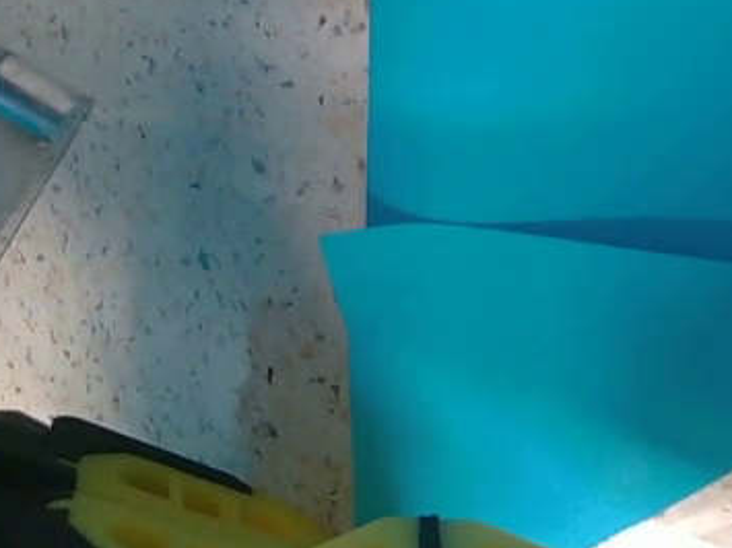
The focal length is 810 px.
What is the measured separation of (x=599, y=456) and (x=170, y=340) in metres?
0.105

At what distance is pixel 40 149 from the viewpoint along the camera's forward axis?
9.5 centimetres

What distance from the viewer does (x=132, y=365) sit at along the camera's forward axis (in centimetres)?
19.8

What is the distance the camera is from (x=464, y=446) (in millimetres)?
134

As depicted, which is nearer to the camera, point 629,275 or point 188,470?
point 629,275

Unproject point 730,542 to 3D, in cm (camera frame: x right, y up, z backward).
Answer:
(5.1, -3.8, -11.0)

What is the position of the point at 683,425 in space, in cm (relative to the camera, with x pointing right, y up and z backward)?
(4.4, -2.1, -11.0)

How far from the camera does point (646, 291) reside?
0.113 metres

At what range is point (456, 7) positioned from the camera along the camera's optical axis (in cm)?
12.8

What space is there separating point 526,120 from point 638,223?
24mm

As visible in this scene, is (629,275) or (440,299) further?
(440,299)

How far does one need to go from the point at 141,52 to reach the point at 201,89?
0.073ft

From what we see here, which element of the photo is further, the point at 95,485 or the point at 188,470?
the point at 188,470

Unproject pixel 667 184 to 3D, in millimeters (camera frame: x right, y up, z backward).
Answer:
(42, 12, -109)

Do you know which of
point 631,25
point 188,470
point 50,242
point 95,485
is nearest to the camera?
point 631,25

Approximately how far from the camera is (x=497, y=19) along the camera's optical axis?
124 mm

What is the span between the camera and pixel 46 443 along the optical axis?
139 millimetres

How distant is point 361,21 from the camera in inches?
5.57

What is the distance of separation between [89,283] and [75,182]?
25mm

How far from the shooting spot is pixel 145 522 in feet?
0.415

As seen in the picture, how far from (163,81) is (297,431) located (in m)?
0.081

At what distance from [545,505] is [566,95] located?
63 mm

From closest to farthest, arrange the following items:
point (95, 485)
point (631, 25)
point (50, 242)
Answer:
point (631, 25) → point (95, 485) → point (50, 242)
